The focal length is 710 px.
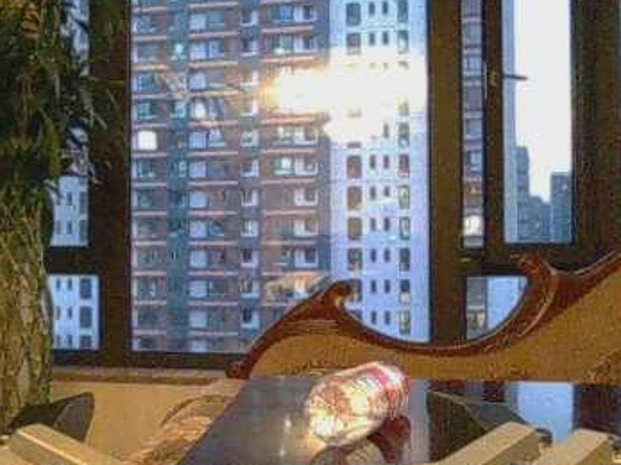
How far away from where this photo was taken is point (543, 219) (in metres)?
2.515

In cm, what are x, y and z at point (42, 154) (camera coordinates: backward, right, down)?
(-182.1, -71.7, -20.9)

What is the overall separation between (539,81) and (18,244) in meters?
1.783

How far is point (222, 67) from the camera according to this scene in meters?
2.547

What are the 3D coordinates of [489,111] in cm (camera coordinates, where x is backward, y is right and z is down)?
(-245.1, 58.8, -40.4)

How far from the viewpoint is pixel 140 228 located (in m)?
2.546

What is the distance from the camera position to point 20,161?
5.876 ft

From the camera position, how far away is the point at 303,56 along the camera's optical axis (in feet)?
8.354

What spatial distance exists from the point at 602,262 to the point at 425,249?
2.306ft

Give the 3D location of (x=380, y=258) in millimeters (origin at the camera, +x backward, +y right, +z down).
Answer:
(-2555, 239, 92)

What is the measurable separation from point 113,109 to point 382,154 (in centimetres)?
95.9

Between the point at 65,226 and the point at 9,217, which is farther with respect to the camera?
the point at 65,226

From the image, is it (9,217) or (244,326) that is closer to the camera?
(9,217)

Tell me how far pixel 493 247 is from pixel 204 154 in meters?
1.051

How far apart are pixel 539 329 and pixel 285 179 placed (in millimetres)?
1034

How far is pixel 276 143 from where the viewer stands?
2.552 meters

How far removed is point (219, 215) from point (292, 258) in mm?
307

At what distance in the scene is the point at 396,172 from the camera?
255.1 centimetres

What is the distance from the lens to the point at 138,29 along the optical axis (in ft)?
8.331

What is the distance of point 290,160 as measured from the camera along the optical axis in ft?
8.374

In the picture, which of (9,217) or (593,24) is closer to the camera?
(9,217)
